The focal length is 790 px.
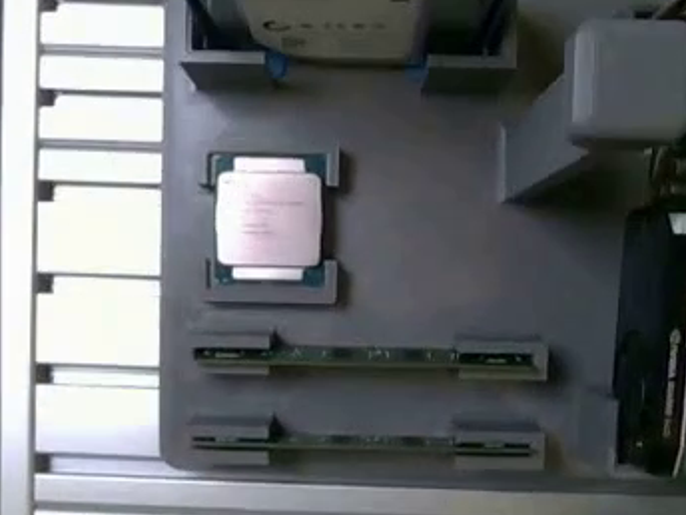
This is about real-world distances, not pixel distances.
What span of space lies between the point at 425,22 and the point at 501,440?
0.529ft

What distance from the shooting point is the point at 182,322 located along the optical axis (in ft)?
1.097

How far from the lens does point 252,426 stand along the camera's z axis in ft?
1.025

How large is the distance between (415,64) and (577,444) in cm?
17.3

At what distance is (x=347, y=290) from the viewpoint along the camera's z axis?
333 millimetres

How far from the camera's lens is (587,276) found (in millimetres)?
331

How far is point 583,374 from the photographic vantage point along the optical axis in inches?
12.93

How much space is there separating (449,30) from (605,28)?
0.344 ft

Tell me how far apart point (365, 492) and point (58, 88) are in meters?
0.221

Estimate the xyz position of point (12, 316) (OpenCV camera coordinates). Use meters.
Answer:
(-0.145, 0.026, 0.343)

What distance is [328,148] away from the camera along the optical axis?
0.326 meters

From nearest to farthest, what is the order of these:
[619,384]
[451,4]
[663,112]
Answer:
[663,112]
[451,4]
[619,384]

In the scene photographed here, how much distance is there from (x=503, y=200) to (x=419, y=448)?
0.109 metres

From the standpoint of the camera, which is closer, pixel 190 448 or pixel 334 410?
pixel 190 448

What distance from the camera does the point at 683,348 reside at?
0.257 m

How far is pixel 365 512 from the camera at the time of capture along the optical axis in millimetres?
336

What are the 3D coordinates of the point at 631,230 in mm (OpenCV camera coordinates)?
(108, -10, 298)

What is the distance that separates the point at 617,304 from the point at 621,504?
89 mm

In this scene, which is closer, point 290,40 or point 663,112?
point 663,112

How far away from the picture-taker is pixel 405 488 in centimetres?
33.6

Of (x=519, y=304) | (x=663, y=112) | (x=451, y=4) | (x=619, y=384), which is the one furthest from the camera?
(x=519, y=304)

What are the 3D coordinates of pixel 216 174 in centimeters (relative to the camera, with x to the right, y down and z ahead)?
(-5.2, -3.3, 32.7)

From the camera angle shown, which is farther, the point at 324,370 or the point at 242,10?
the point at 324,370
